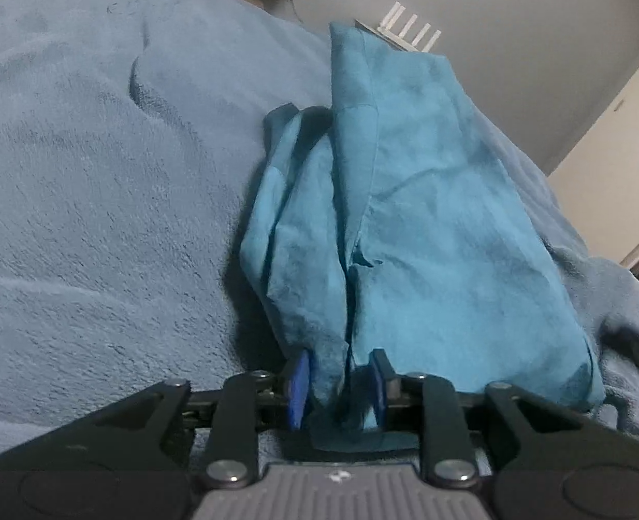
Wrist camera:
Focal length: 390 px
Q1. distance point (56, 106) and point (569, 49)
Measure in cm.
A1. 266

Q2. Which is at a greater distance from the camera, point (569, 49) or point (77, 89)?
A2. point (569, 49)

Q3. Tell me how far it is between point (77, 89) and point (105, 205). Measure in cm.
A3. 15

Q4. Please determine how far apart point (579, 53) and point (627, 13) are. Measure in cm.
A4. 59

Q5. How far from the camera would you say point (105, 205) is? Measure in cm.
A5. 21

